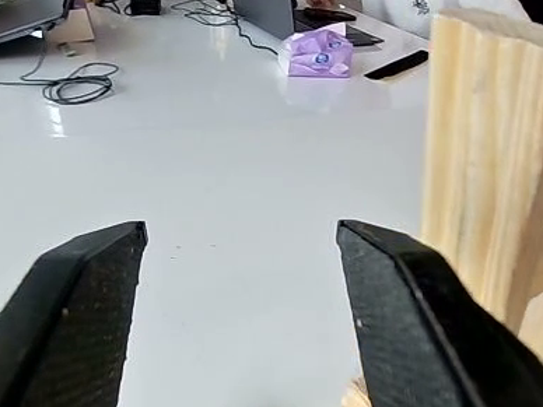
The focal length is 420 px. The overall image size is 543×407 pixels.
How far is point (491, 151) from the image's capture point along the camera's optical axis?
12.8cm

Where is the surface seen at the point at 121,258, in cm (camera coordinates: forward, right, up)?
(8.2, -3.0, -1.1)

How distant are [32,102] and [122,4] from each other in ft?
2.33

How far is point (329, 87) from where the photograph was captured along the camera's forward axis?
773 millimetres

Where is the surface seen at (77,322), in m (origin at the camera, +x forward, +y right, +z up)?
(0.062, -0.030, -0.018)

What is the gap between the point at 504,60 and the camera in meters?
0.11

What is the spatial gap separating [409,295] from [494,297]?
95 millimetres

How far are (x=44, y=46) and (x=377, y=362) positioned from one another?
917 mm

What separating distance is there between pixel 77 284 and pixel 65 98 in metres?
0.64

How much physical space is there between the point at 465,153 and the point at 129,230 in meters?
0.10

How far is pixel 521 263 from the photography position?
13.8cm

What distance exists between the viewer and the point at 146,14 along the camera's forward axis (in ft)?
3.63

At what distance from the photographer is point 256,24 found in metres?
1.02

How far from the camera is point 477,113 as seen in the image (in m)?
0.13

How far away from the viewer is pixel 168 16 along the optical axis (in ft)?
3.68

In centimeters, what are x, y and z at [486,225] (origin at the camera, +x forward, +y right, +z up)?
(13.9, 6.5, -0.7)

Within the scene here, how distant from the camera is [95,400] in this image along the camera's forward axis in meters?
0.07
